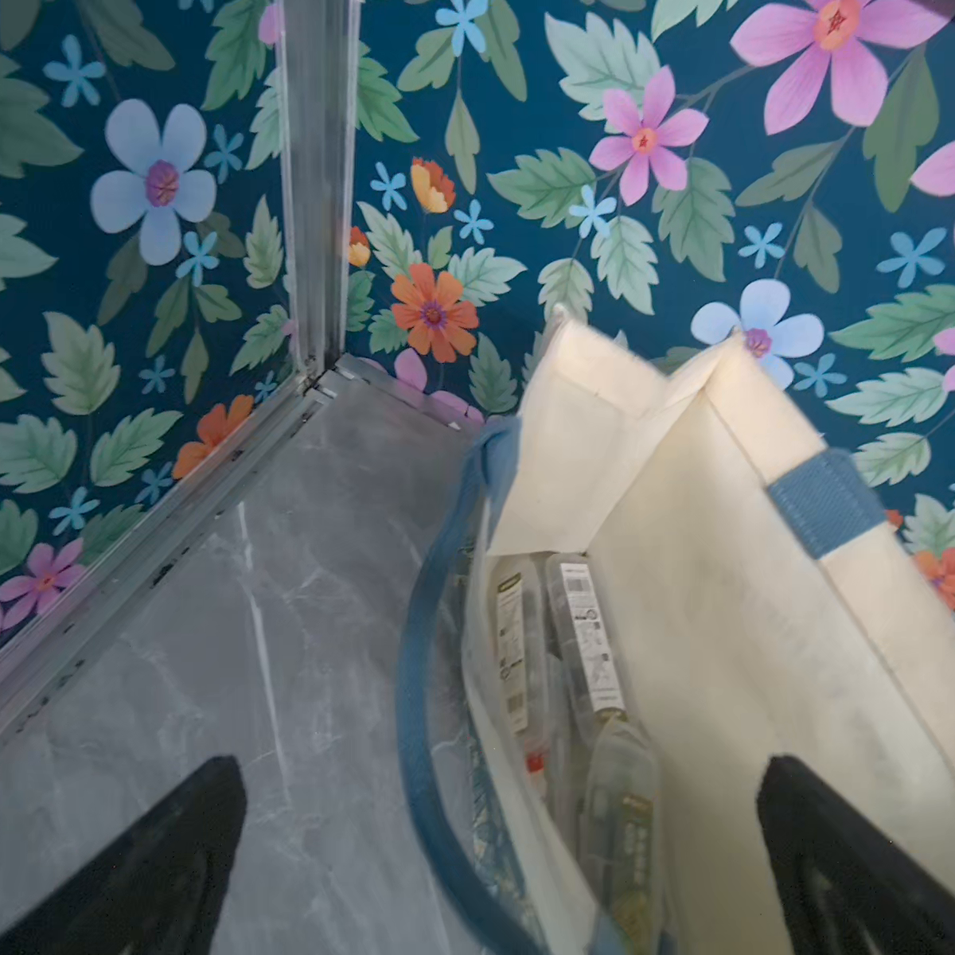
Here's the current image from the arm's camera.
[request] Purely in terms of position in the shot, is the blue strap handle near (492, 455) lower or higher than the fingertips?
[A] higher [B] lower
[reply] [A]
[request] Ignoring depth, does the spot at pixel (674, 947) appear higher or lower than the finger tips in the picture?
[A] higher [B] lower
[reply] [B]
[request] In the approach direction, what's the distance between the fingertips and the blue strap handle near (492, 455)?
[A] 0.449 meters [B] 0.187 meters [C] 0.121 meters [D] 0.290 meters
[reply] [C]
